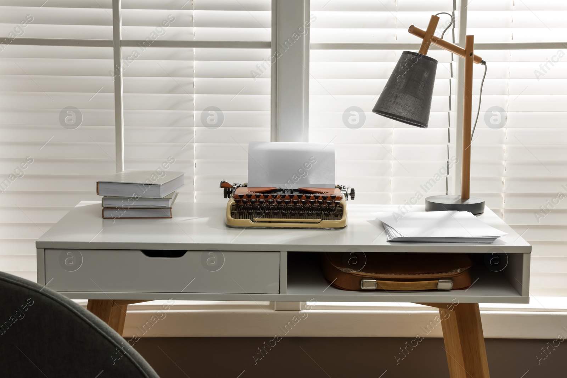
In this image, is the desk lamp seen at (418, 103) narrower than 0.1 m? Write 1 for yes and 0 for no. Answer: 0
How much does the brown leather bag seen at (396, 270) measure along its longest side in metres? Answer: 0.34 m end to end.
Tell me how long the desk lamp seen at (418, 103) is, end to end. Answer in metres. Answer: Maybe 0.47 m.
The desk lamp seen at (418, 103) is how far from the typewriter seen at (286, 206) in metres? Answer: My estimate is 0.41 m.
